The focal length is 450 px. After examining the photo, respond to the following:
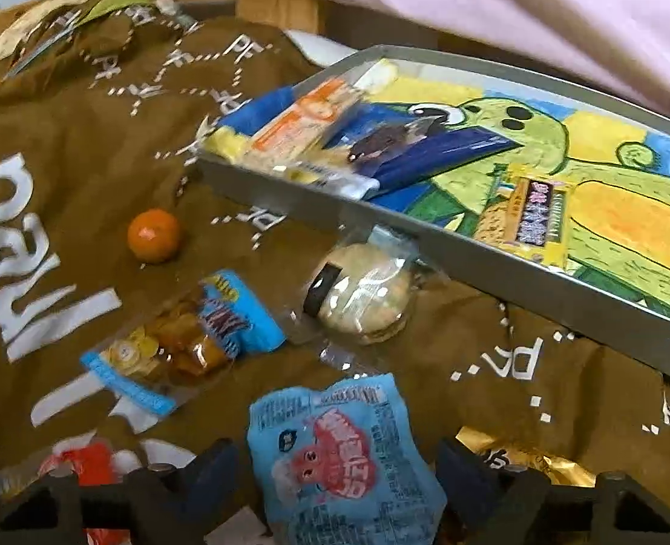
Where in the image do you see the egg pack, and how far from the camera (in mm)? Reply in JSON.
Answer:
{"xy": [88, 467], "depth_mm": 136}

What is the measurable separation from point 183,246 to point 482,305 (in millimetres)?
182

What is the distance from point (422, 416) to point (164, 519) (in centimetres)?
13.6

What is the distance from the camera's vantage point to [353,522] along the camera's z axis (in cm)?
12.3

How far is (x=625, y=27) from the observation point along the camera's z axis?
0.286m

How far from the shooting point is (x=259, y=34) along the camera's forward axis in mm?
412

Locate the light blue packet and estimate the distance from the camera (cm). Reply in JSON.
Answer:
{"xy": [347, 467], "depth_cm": 14.4}

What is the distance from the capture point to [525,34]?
0.346 meters

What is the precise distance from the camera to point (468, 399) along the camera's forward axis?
0.186 m

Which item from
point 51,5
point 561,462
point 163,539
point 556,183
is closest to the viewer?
point 163,539

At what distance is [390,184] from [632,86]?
0.836ft

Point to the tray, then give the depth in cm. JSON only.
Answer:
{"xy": [452, 237], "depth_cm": 20.9}

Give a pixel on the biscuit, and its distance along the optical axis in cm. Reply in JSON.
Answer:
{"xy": [366, 291], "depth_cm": 20.7}

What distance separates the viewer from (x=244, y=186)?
0.293m

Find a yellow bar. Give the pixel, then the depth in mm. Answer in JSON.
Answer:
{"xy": [535, 214], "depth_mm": 240}

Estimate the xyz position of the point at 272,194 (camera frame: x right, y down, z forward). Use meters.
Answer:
(-0.039, -0.050, 0.282)

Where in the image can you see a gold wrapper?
(532, 461)

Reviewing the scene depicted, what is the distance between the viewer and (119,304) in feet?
0.742

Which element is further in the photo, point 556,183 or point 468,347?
point 556,183

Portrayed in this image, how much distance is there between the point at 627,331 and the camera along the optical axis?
0.175 metres

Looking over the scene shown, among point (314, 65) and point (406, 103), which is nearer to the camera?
point (406, 103)

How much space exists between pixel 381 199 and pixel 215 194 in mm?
122

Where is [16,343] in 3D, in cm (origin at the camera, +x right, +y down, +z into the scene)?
(-16.1, 3.0, 18.5)
